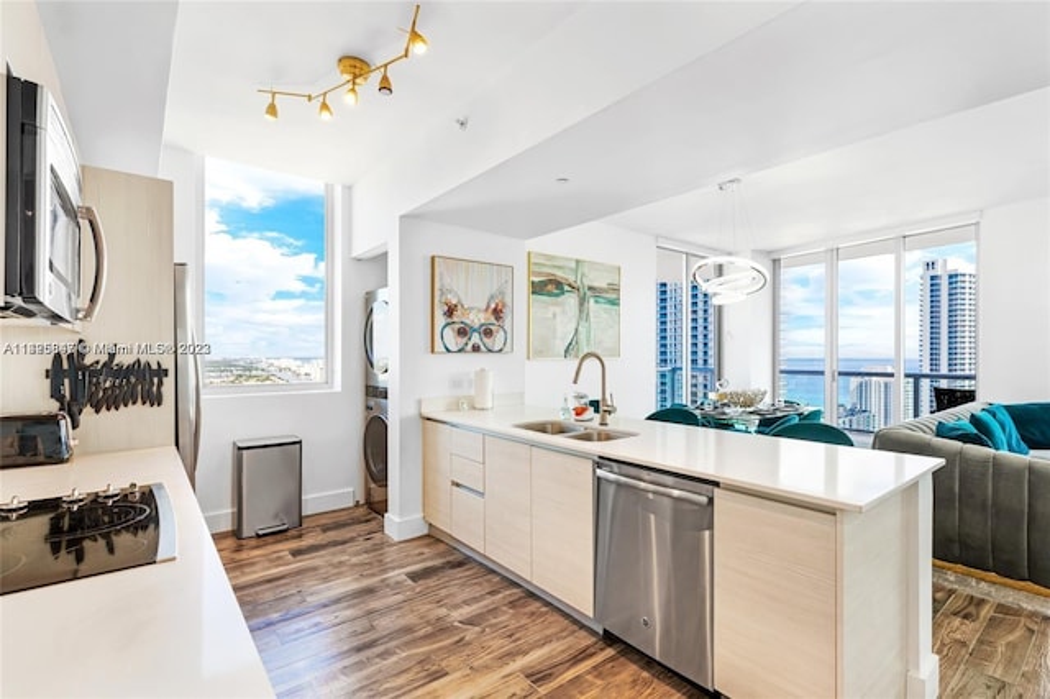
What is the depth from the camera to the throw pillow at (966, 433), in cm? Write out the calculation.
Opposite edges: (935, 431), (990, 444)
Real size parallel to the image plane ≈ 33.2 cm
Size in pixels = sqrt((990 - 935)^2 + (444 - 431)^2) = 57 px
Focal length ≈ 500 px
Depth = focal length * real size / size in pixels = 500 * 33.2 / 57 = 291.2 cm
